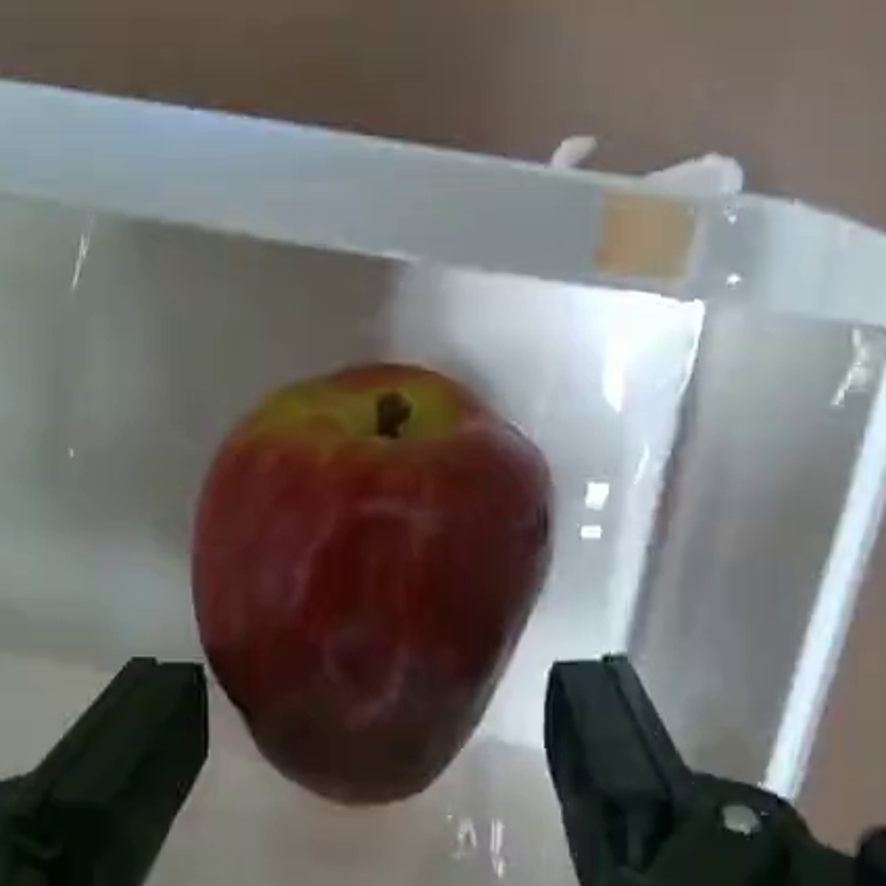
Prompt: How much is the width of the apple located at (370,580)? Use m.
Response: About 0.064 m.

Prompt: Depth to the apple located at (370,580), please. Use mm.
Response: Maybe 130 mm.

